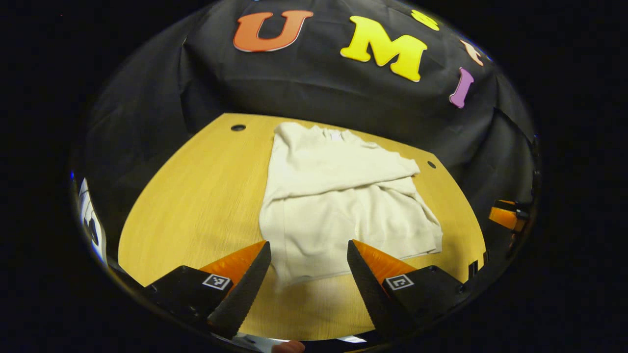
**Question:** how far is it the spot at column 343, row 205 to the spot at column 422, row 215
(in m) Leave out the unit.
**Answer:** 0.174

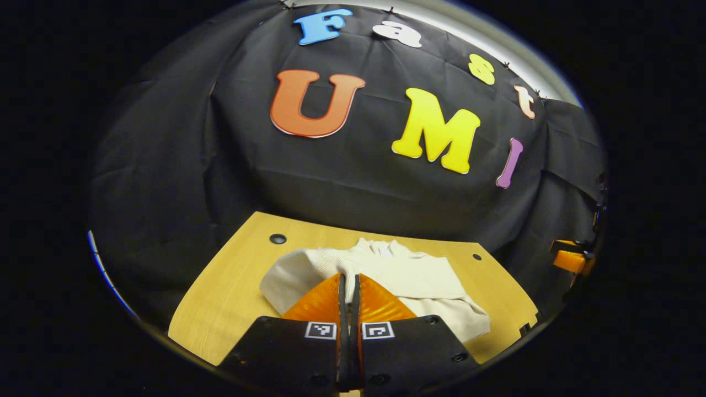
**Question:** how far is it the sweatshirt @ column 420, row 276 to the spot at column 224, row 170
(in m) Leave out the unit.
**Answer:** 0.776

